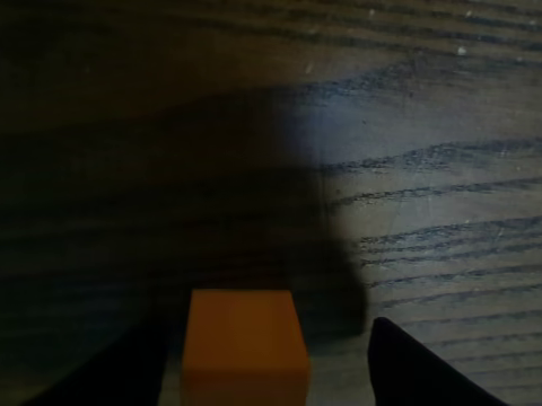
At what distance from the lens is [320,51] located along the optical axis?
76 millimetres

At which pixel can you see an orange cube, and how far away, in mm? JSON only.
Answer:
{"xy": [246, 344], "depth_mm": 75}

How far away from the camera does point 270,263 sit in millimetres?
92

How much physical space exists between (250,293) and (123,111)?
52 mm

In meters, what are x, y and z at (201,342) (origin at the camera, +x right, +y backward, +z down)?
(-0.014, -0.074, 0.029)

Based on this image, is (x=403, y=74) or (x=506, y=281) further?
(x=506, y=281)

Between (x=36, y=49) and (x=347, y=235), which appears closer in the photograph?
(x=36, y=49)

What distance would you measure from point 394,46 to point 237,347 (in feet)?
0.232

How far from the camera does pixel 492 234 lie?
96 millimetres

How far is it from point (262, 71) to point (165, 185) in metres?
0.033

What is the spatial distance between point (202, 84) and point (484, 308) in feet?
0.320

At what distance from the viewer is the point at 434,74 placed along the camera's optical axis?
8.1cm

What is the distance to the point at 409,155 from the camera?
86mm

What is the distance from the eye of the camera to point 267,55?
0.247ft

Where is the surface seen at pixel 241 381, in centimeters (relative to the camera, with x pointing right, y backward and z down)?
(-0.6, -6.9, 3.4)

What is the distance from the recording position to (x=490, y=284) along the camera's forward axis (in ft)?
0.336

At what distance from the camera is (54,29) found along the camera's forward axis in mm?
69
